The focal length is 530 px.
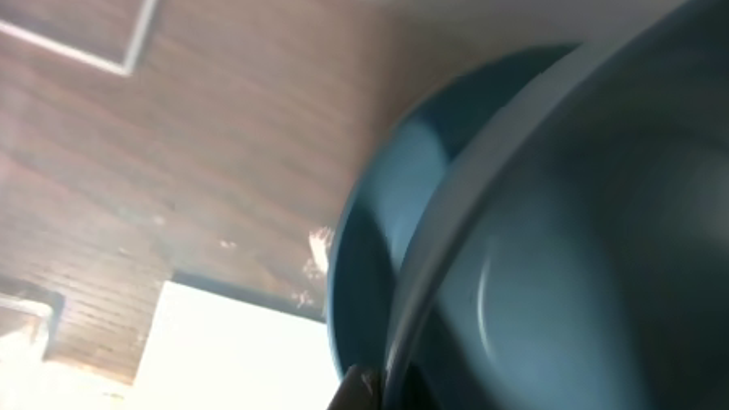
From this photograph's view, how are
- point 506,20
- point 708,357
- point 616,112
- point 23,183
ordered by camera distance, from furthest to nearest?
1. point 506,20
2. point 23,183
3. point 708,357
4. point 616,112

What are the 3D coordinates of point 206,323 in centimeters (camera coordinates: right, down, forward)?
(-6.9, 5.2, 23.1)

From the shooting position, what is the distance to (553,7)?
0.25m

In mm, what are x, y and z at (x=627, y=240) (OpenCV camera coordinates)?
(77, 10, 150)

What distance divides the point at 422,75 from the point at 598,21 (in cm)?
9.3

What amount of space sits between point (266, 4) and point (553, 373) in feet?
0.58

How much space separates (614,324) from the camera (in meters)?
0.15

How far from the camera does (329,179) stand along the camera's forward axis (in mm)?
232

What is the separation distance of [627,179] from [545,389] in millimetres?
66

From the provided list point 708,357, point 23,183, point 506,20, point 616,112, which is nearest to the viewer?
point 616,112

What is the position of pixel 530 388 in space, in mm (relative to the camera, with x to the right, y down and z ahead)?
(49, 54, 153)

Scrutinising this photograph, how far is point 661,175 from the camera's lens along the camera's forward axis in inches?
5.86

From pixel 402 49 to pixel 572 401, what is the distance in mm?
157

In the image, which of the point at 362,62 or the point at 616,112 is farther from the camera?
the point at 362,62

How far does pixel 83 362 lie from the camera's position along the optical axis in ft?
0.74

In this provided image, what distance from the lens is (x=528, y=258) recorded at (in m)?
0.15

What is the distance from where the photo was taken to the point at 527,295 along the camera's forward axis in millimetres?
150

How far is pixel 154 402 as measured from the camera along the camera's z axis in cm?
23.1

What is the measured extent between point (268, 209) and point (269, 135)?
32 mm

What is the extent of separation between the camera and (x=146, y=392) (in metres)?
0.23

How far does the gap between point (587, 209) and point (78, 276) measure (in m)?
0.20

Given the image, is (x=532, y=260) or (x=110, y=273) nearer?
(x=532, y=260)

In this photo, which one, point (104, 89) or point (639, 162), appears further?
point (104, 89)
